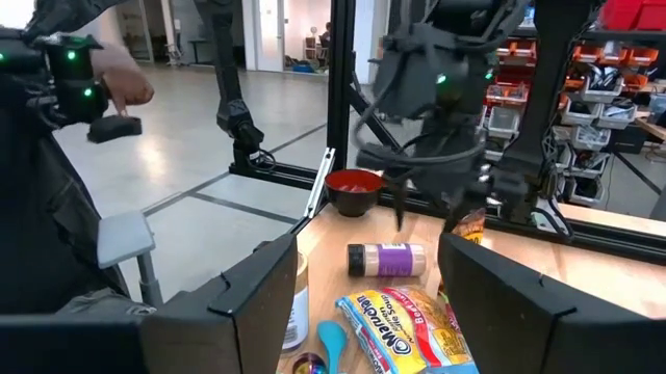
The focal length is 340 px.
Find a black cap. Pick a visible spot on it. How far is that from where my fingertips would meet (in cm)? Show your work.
Where the fingertips would meet: at (367, 245), depth ≈ 10.9 cm
Black cap: at (356, 260), depth ≈ 47.4 cm
Forward = object depth - fingertip depth = 47.4 - 10.9 = 36.5 cm
Right of the fingertips ≈ 2.0 cm
Down from the fingertips ≈ 8.2 cm
Total distance = √(forward² + right² + down²) = √(36.5² + 2.0² + 8.2²) = 37.5 cm
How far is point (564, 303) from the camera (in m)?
0.06
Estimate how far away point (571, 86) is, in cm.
181.2
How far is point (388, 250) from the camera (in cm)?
47.9
